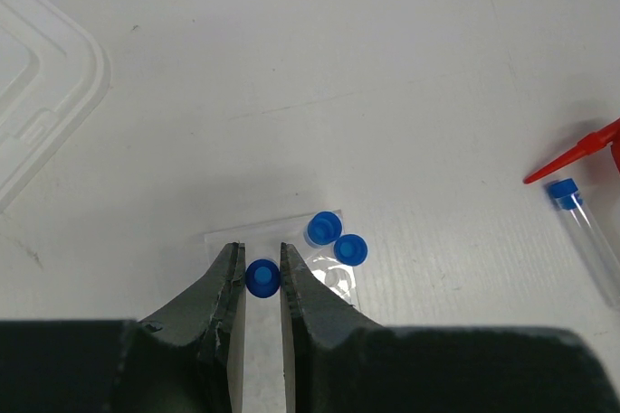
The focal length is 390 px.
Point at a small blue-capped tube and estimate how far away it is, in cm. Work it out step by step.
Pixel: (589, 241)
Endpoints: (579, 254), (606, 239)
Size in the image = √((606 - 579)² + (254 - 239)²) = 31 px
Actual size ≈ 1.9 cm
Distance from the camera = focal length · actual size / size in the image = 390 · 1.9 / 31 = 23.9 cm
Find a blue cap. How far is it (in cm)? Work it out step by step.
Pixel: (349, 248)
Endpoints: (336, 242), (366, 257)
Size in the image = √((366 - 336)² + (257 - 242)²) = 34 px
Actual size ≈ 1.3 cm
Distance from the camera = focal length · actual size / size in the image = 390 · 1.3 / 34 = 14.9 cm
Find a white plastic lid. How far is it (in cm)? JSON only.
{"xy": [11, 66], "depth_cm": 25.1}
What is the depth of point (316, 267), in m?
0.239
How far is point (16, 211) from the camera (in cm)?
25.2
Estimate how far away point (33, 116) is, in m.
0.247
